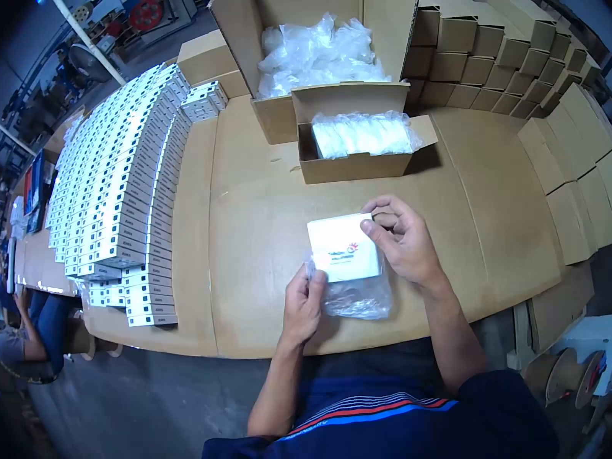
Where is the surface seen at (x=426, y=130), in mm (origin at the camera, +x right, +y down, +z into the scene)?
(229, -191, 381)

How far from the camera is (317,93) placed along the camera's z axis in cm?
36.3

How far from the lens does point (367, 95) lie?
37.6 centimetres

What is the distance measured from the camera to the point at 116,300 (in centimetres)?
39.5

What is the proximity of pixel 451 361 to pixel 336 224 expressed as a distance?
0.296 m

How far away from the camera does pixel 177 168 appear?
21.70 inches

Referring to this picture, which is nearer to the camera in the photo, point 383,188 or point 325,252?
point 325,252

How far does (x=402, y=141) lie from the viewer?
0.389 meters

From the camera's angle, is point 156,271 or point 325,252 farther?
point 156,271

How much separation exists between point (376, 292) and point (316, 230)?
0.404 feet

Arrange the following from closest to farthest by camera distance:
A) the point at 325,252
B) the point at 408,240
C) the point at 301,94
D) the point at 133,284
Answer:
the point at 408,240 < the point at 325,252 < the point at 301,94 < the point at 133,284

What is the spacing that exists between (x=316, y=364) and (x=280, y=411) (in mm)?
150

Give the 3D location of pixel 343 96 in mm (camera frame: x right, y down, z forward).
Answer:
(64, -241, 374)

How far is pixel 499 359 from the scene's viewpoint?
94.0 centimetres

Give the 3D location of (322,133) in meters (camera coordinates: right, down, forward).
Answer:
(0.030, -0.182, 0.420)

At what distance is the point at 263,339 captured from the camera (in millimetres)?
426

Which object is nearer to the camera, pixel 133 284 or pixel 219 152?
pixel 133 284

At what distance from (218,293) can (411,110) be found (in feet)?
2.187

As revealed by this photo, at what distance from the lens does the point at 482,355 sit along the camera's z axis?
26.8 cm

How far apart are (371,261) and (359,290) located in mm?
53

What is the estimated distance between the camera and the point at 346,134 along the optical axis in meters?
0.415

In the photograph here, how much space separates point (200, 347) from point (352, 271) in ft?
1.240

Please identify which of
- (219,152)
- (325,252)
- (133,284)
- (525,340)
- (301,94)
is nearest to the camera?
(325,252)
